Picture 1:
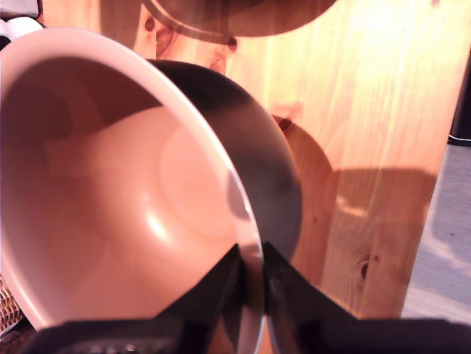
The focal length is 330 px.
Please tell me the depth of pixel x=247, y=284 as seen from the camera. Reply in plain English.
Pixel x=247, y=284 sits 4.6 inches from the camera.
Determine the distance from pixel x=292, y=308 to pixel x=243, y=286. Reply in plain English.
Between pixel x=292, y=308 and pixel x=243, y=286, the distance is 1.5 inches.
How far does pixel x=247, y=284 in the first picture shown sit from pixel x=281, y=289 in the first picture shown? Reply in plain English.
The segment joining pixel x=281, y=289 in the first picture shown and pixel x=247, y=284 in the first picture shown has a length of 1.1 inches.
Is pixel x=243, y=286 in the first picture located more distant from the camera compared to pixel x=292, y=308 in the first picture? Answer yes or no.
Yes
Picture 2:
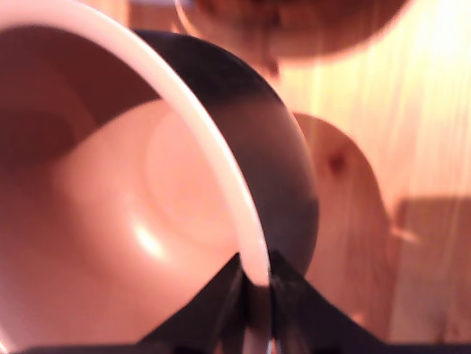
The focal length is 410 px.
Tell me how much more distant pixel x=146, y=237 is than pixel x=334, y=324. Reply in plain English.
In this image, pixel x=146, y=237 is behind pixel x=334, y=324 by roughly 5.5 inches.
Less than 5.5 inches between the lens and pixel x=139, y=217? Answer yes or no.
No
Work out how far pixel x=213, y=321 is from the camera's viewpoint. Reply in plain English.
The camera is separated from pixel x=213, y=321 by 3.5 inches.
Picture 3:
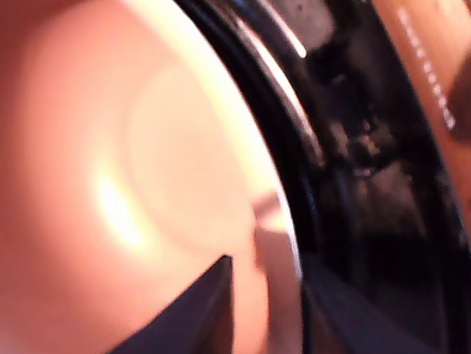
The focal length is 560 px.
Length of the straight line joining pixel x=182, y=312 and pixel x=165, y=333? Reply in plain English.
The Euclidean distance from pixel x=182, y=312 to pixel x=165, y=333 measures 0.3 inches.
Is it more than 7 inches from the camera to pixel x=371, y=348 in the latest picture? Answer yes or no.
No
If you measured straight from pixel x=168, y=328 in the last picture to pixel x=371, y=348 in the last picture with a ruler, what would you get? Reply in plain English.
Going straight from pixel x=168, y=328 in the last picture to pixel x=371, y=348 in the last picture covers 1.3 inches.
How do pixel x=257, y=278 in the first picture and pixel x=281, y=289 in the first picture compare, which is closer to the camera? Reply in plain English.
Of pixel x=257, y=278 in the first picture and pixel x=281, y=289 in the first picture, the lower depth value goes to pixel x=281, y=289 in the first picture.
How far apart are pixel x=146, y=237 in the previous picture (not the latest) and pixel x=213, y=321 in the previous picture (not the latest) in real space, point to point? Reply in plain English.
Measured in 3D, the distance from pixel x=146, y=237 in the previous picture (not the latest) to pixel x=213, y=321 in the previous picture (not the latest) is 5.6 inches.
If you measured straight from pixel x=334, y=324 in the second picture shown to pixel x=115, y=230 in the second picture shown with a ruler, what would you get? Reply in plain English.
Between pixel x=334, y=324 in the second picture shown and pixel x=115, y=230 in the second picture shown, the distance is 6.3 inches.
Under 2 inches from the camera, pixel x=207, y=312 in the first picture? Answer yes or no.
No
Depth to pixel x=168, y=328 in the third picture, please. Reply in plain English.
Pixel x=168, y=328 in the third picture lies at roughly 3.8 inches from the camera.
